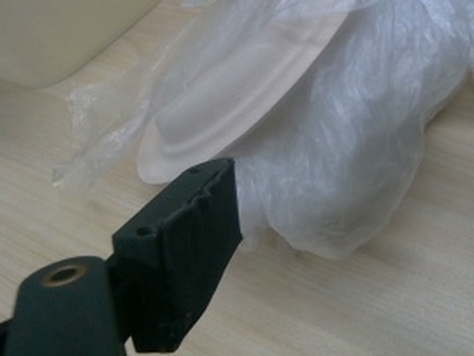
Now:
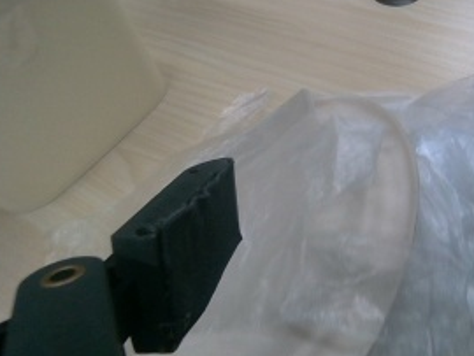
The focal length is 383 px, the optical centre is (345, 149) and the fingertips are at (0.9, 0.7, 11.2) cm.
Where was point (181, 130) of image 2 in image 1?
[178, 19]
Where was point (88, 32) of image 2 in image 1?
out of view
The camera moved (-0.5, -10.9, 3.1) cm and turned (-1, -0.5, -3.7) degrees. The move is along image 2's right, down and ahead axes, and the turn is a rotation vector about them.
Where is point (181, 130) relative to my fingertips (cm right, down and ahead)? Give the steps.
Match in image 1: (178, 19)
Lens distortion: small
Without the rotation = (178, 19) rotated by (1, 0.5, 3.7) degrees = (190, 2)
Parallax in y = 2 - 130 = -128 px
Pixels from centre = 2 - 149 = -147 px
Depth = (focal length * move down - pixels from centre * move ahead) / parallax = (383 * (-10.9) - (-147) * 3.1) / (-128) = (-4174.7 - (-455.7)) / (-128) = -3719 / (-128) = 29.1 cm
Right of the camera = (x - centre x) * depth / focal length = (181 - 345) * 29.1 / 383 = -12.5 cm
Down from the camera = (y - centre y) * depth / focal length = (130 - 149) * 29.1 / 383 = -1.4 cm
From the fingertips = (right, down, depth) - fingertips = (-12.5, -1.4, 29.1) - (0.9, 0.7, 11.2) = (-13.4, -2.1, 17.9) cm
Between the fingers? no
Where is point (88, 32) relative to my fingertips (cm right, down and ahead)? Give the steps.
Match in image 1: out of view, so can't triangulate
Depth: about 23.3 cm
Right of the camera: about -15.8 cm
Down from the camera: about -7.2 cm
From the fingertips = (right, down, depth) - fingertips = (-15.8, -7.2, 23.3) - (0.9, 0.7, 11.2) = (-16.7, -7.9, 12.1) cm
Between the fingers? no
